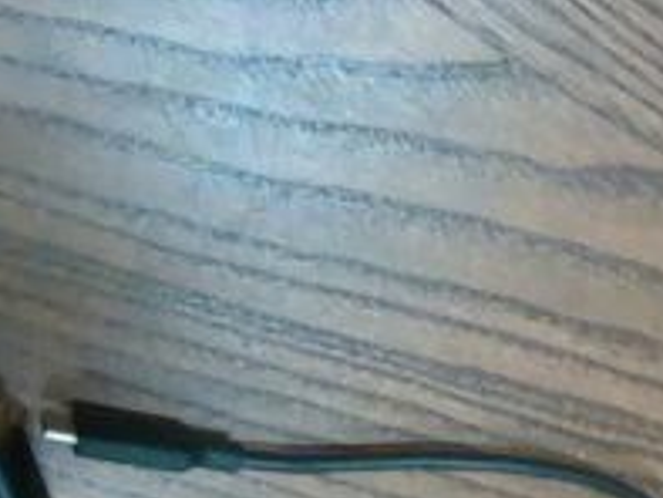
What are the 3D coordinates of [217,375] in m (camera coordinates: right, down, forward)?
(-0.024, 0.026, 0.221)

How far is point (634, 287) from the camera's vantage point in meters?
0.251

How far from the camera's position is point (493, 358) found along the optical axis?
242 mm

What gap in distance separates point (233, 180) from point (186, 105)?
0.017 meters

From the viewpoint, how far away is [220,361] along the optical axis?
0.221 m

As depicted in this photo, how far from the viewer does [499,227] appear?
23.6cm

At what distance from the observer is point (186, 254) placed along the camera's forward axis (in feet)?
0.704

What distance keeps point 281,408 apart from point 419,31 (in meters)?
0.080

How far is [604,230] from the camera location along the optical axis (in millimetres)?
245

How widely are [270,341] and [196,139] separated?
44mm

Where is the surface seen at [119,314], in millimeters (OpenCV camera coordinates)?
(-42, 13, 212)

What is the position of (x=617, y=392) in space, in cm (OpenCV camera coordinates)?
(6.6, 3.4, 25.5)

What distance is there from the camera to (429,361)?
0.777 feet

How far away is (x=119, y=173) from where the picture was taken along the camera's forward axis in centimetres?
20.8

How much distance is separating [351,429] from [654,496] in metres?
0.083

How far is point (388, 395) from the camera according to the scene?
23.5cm

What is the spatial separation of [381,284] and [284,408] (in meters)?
0.033
